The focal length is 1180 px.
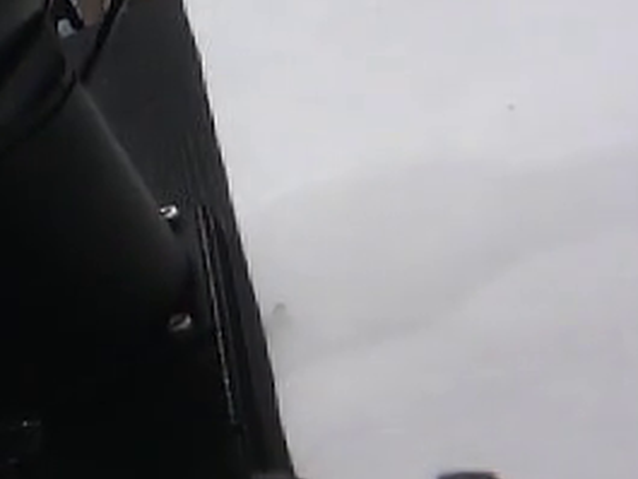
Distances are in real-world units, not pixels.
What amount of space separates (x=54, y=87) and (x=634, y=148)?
0.19 m

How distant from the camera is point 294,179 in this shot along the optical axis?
472mm

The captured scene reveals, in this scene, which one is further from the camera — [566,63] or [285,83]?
[285,83]

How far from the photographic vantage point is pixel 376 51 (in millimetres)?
527

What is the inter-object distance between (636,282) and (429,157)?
119 mm

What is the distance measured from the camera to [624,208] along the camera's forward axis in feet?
1.24

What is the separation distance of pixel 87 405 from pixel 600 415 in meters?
0.17

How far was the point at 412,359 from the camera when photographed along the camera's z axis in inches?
14.30

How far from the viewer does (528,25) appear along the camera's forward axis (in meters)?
0.49

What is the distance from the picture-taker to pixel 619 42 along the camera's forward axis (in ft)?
1.49

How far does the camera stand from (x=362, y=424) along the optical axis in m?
0.35

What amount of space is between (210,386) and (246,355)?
0.02 metres

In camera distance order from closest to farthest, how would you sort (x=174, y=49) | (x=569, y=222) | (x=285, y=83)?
(x=569, y=222), (x=285, y=83), (x=174, y=49)

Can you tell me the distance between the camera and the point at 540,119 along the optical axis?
1.430ft

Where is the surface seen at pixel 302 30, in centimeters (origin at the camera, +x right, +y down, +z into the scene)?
(-0.8, -10.2, 57.4)

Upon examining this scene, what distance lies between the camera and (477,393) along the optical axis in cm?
34.0

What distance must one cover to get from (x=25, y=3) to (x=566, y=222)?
7.23 inches

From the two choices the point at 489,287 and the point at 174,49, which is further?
the point at 174,49

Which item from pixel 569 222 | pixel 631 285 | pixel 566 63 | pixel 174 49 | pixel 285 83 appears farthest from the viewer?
pixel 174 49

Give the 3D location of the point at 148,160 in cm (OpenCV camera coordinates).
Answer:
(-7.7, -3.6, 53.6)

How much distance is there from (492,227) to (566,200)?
0.03 m

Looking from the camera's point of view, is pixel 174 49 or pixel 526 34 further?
pixel 174 49

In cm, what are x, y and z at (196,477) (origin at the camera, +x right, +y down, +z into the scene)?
(-3.6, 7.1, 35.2)
